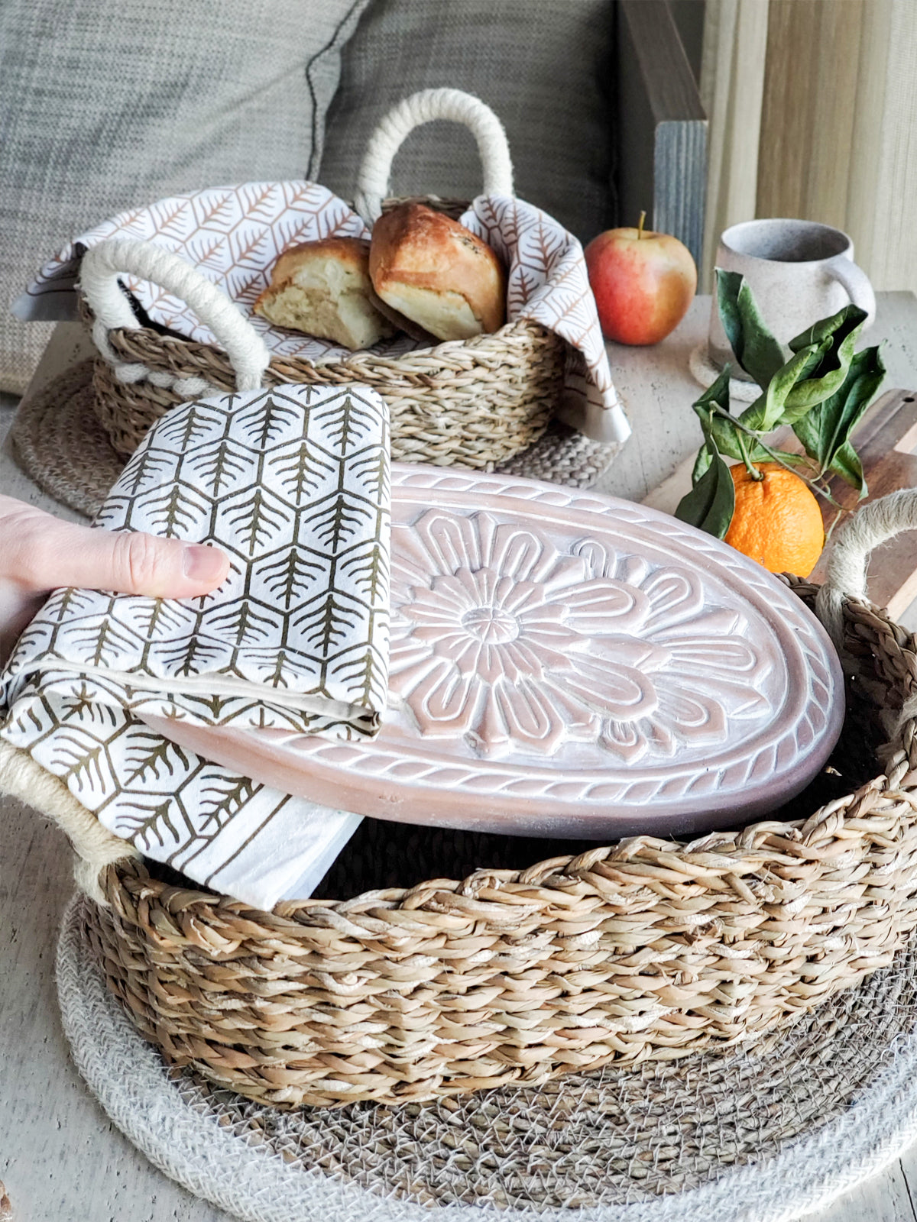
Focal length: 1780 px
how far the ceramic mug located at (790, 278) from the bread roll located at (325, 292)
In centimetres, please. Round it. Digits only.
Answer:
28
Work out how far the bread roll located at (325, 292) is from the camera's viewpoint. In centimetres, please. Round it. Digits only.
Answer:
108
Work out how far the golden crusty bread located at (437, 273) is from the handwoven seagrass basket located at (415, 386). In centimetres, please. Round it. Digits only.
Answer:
10
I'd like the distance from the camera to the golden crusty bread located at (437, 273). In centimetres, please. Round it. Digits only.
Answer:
106
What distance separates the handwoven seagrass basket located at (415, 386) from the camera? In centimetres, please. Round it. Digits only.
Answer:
99
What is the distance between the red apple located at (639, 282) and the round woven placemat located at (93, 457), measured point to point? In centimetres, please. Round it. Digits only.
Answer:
38
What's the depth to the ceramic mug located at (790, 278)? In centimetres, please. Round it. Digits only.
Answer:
109
